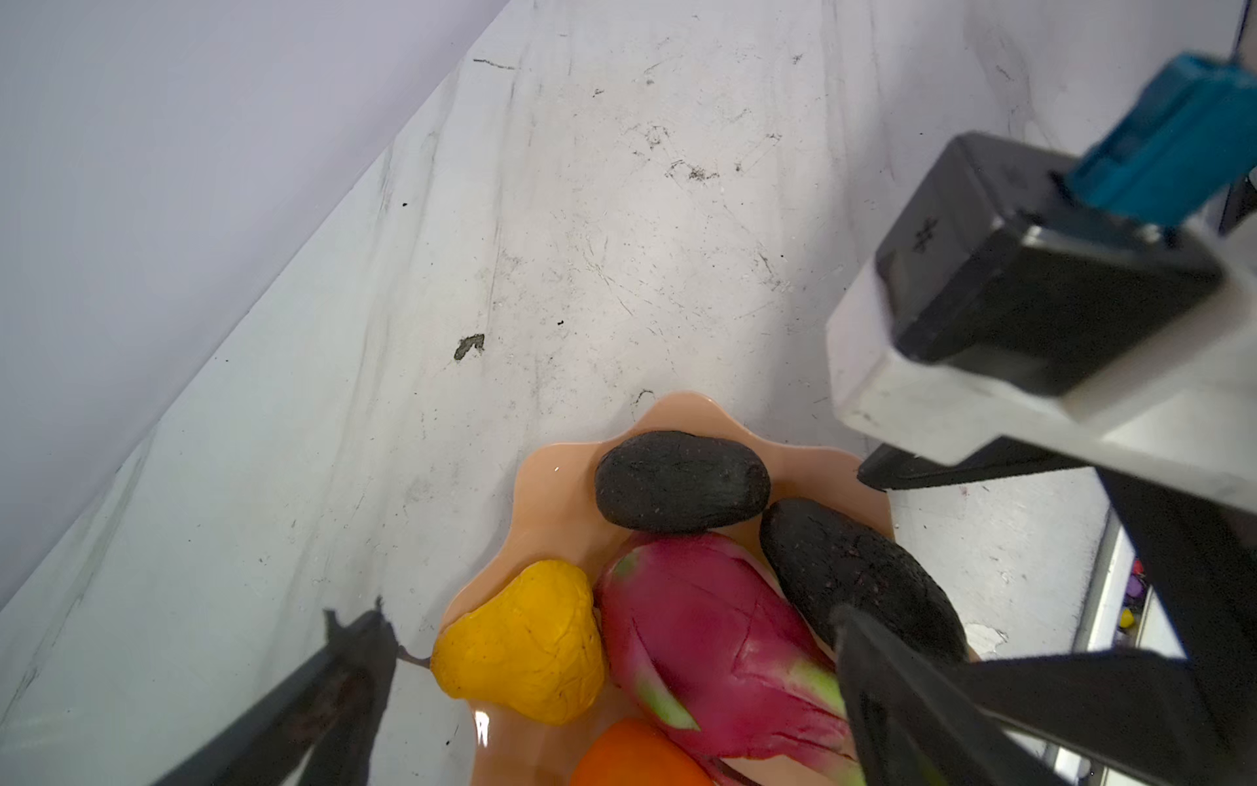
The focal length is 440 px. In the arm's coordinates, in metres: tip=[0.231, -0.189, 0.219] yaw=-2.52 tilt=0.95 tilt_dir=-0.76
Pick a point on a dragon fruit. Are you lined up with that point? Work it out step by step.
Dragon fruit: at (717, 659)
Where the gripper would land if lowered straight down: (679, 633)
Gap right in the picture ≈ 0.016 m
Gap up in the picture ≈ -0.009 m
Picture right, in the arm's axes = (cos(yaw), sin(yaw)) = (cos(-2.52), sin(-2.52)) = (-0.813, -0.582)
Picture up, in the arm's axes = (-sin(yaw), cos(yaw)) = (0.582, -0.813)
Move = gap right × picture right + gap up × picture up = 0.016 × (-0.813, -0.582) + (-0.009) × (0.582, -0.813) = (-0.018, -0.002) m
New position = tip + move = (0.231, -0.189) + (-0.018, -0.002) = (0.213, -0.191) m
Length of the move = √((-0.018)² + (-0.002)²) = 0.018 m
Lined up (within 0.02 m)? 0.018 < 0.02, so yes
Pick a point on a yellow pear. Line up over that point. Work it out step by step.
Yellow pear: at (517, 653)
Where the gripper would land if lowered straight down: (679, 633)
Gap right in the picture ≈ -0.077 m
Gap up in the picture ≈ -0.008 m
Picture right, in the arm's axes = (cos(yaw), sin(yaw)) = (cos(-2.52), sin(-2.52)) = (-0.813, -0.582)
Picture up, in the arm's axes = (-sin(yaw), cos(yaw)) = (0.582, -0.813)
Move = gap right × picture right + gap up × picture up = -0.077 × (-0.813, -0.582) + (-0.008) × (0.582, -0.813) = (0.058, 0.051) m
New position = tip + move = (0.231, -0.189) + (0.058, 0.051) = (0.289, -0.138) m
Length of the move = √(0.058² + 0.051²) = 0.077 m
Lined up already (within 0.02 m)? 0.077 ≥ 0.02, so no
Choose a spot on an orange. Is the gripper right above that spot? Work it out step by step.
Orange: at (630, 757)
Where the gripper would land if lowered straight down: (679, 633)
Gap right in the picture ≈ -0.026 m
Gap up in the picture ≈ -0.045 m
Picture right, in the arm's axes = (cos(yaw), sin(yaw)) = (cos(-2.52), sin(-2.52)) = (-0.813, -0.582)
Picture up, in the arm's axes = (-sin(yaw), cos(yaw)) = (0.582, -0.813)
Move = gap right × picture right + gap up × picture up = -0.026 × (-0.813, -0.582) + (-0.045) × (0.582, -0.813) = (-0.005, 0.052) m
New position = tip + move = (0.231, -0.189) + (-0.005, 0.052) = (0.226, -0.137) m
Length of the move = √((-0.005)² + 0.052²) = 0.052 m
Lined up (within 0.02 m)? 0.052 ≥ 0.02, so no
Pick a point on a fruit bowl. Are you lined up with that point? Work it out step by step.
Fruit bowl: at (526, 751)
Where the gripper would land if lowered straight down: (679, 633)
Gap right in the picture ≈ -0.092 m
Gap up in the picture ≈ -0.053 m
Picture right, in the arm's axes = (cos(yaw), sin(yaw)) = (cos(-2.52), sin(-2.52)) = (-0.813, -0.582)
Picture up, in the arm's axes = (-sin(yaw), cos(yaw)) = (0.582, -0.813)
Move = gap right × picture right + gap up × picture up = -0.092 × (-0.813, -0.582) + (-0.053) × (0.582, -0.813) = (0.044, 0.097) m
New position = tip + move = (0.231, -0.189) + (0.044, 0.097) = (0.275, -0.092) m
Length of the move = √(0.044² + 0.097²) = 0.107 m
Lined up (within 0.02 m)? 0.107 ≥ 0.02, so no
